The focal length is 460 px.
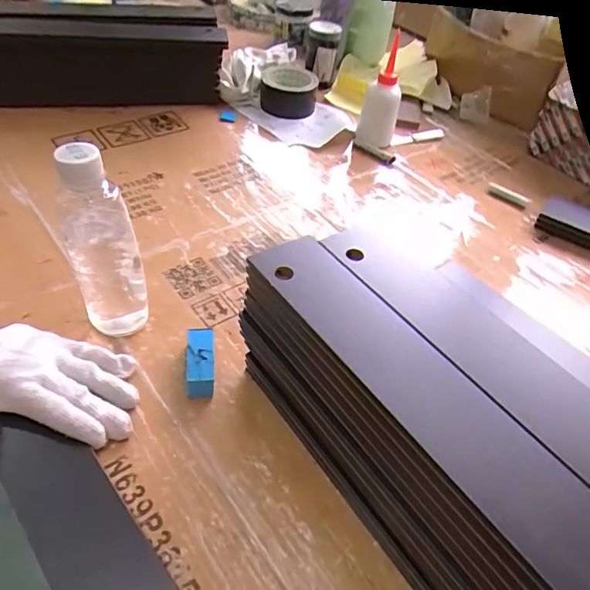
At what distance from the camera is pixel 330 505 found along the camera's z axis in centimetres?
36.5

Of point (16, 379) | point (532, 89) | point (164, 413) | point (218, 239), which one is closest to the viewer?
point (16, 379)

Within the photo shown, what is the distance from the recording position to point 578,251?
593mm

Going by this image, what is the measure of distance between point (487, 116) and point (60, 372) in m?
0.756

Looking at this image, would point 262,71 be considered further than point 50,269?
Yes

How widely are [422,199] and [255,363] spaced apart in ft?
1.173

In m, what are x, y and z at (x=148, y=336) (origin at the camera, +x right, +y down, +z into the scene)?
(-0.141, 0.040, 0.449)

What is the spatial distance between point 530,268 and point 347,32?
53.9 centimetres

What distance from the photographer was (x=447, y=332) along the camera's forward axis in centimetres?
50.0

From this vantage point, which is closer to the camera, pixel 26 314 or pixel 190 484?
pixel 190 484

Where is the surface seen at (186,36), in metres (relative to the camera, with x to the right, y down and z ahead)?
(-0.131, -0.313, 0.562)

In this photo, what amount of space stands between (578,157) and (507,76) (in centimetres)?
22.6

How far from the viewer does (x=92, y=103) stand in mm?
628

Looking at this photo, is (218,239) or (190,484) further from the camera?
(218,239)

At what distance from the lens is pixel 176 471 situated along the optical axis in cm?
37.1

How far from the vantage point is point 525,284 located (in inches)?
21.48

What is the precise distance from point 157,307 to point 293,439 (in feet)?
0.634

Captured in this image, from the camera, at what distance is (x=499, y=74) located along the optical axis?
815 millimetres

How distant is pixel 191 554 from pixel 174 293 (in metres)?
0.250

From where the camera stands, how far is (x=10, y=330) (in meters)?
0.391

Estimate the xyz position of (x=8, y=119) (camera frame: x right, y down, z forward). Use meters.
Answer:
(-0.364, -0.223, 0.591)

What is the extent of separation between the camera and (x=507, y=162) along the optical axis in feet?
2.422

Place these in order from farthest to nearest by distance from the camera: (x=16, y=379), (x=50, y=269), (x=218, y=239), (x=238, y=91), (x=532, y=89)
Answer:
(x=532, y=89), (x=238, y=91), (x=218, y=239), (x=50, y=269), (x=16, y=379)
